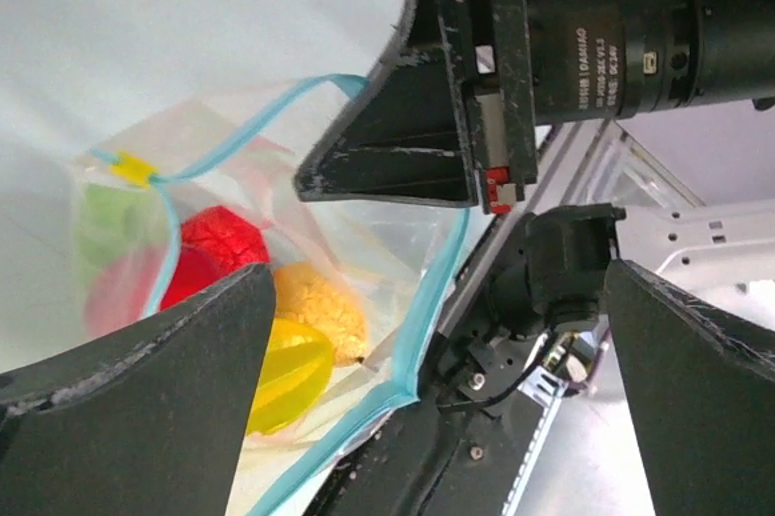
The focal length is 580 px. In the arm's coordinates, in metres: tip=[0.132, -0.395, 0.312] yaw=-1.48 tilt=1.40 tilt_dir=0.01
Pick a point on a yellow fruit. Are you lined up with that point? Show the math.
Yellow fruit: pixel (296, 368)
Where the gripper would land if it went straight down: (272, 403)
Error right in the image ~ 0.009 m
Error up in the image ~ 0.017 m
Image right, in the arm's axes = (cos(yaw), sin(yaw)) = (cos(-1.48), sin(-1.48)) = (0.091, -0.996)
Image up, in the arm's axes = (-sin(yaw), cos(yaw)) = (0.996, 0.091)
Move = error right * image right + error up * image up = 0.009 * (0.091, -0.996) + 0.017 * (0.996, 0.091) = (0.018, -0.007) m
Target = tip + move = (0.132, -0.395) + (0.018, -0.007) = (0.150, -0.402) m
Distance to move = sqrt(0.018**2 + (-0.007)**2) = 0.019 m
Lined up (within 0.02 m)? 0.019 < 0.02, so yes
